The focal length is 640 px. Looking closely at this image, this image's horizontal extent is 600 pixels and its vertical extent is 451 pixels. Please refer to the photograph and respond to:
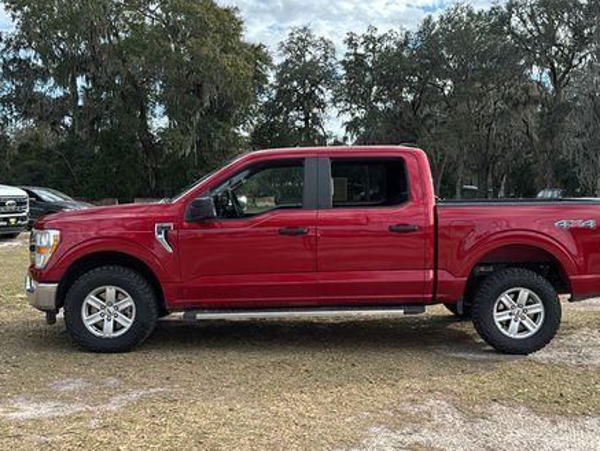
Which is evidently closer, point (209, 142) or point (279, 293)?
point (279, 293)

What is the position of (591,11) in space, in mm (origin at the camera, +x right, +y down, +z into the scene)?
(16073, -11796, 34585)

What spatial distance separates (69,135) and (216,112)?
9626mm

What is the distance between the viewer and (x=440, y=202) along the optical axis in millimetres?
6198

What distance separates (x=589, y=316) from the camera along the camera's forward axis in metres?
7.52

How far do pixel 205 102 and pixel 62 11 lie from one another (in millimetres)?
8796

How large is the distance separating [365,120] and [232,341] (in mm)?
35862

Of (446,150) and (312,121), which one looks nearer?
(446,150)

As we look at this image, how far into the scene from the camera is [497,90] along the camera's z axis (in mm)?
37286

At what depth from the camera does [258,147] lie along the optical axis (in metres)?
43.1

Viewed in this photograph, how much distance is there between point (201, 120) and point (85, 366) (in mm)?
31920

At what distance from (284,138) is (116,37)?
13.6 m

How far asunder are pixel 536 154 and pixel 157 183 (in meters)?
23.4

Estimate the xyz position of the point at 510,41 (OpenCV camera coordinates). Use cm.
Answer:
(1225, -1069, 3678)

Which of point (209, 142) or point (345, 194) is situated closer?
point (345, 194)

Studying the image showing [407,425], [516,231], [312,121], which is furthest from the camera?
[312,121]

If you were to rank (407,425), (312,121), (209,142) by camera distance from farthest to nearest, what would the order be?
(312,121) → (209,142) → (407,425)

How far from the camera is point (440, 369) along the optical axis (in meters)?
5.44

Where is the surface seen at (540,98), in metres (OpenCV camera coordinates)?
(14.30, -7.56, 37.49)

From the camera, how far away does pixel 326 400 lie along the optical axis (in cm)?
466

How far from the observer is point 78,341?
6032 millimetres

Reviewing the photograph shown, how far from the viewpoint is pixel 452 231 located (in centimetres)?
592

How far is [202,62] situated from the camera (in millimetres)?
34318
